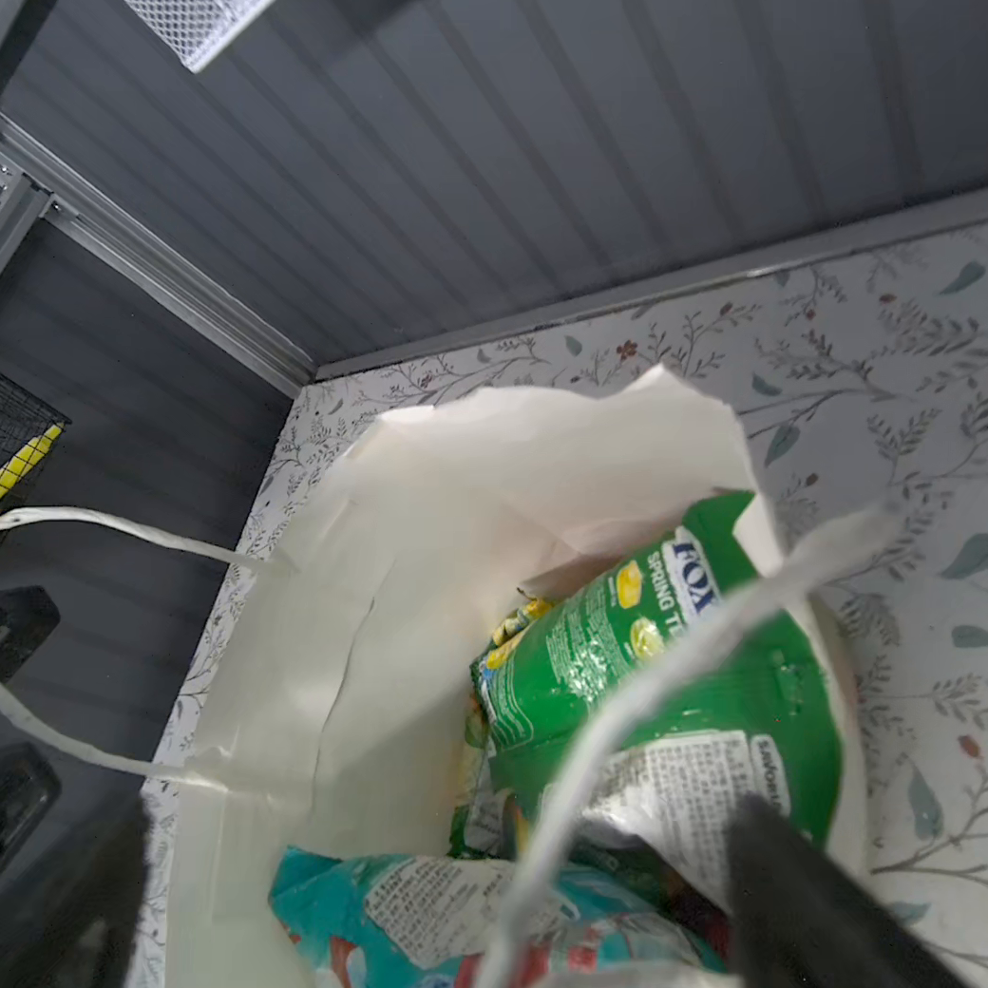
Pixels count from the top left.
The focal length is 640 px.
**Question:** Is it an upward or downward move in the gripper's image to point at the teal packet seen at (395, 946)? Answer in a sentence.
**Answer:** The gripper, to aim squarely at the teal packet seen at (395, 946), must move in the image down.

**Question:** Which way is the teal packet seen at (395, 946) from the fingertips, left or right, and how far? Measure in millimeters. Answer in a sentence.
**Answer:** The left/right displacement of the teal packet seen at (395, 946) relative to the tool tip is 11 mm left.

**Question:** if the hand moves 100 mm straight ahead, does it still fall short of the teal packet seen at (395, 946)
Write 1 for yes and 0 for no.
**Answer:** 0

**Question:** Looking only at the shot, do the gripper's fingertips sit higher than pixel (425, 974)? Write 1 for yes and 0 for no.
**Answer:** 1.

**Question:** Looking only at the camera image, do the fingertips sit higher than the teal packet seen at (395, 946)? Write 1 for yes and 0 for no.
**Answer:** 1.

